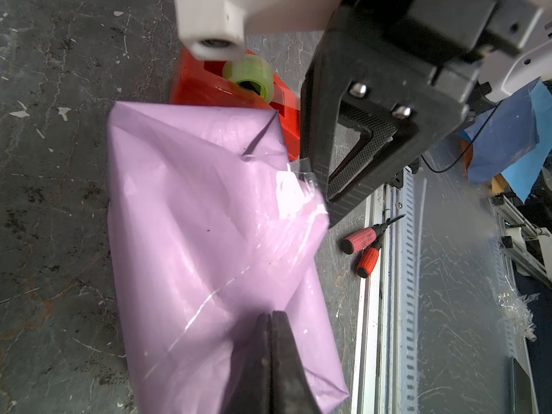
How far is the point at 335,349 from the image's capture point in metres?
0.110

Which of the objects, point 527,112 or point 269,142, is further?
point 527,112

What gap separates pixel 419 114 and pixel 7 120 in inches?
10.25

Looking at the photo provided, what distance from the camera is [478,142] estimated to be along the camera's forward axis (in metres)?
0.573

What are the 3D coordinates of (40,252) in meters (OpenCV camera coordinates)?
(-0.160, 0.029, 0.158)

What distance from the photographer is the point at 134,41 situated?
0.718 ft

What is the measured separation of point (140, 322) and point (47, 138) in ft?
0.577

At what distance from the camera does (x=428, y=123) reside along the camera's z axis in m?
0.101

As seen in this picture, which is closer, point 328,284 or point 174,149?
point 174,149

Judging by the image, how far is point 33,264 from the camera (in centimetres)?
15.5

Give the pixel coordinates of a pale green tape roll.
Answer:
(249, 75)

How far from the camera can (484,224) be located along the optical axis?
0.601m

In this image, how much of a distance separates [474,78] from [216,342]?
5.68 inches

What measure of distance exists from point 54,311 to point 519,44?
271mm

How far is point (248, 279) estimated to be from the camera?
9.0cm

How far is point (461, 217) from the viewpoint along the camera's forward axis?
540 mm

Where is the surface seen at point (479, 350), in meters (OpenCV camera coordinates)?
(0.373, 0.245, 0.449)

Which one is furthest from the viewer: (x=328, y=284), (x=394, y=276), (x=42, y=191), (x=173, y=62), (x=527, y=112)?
(x=527, y=112)
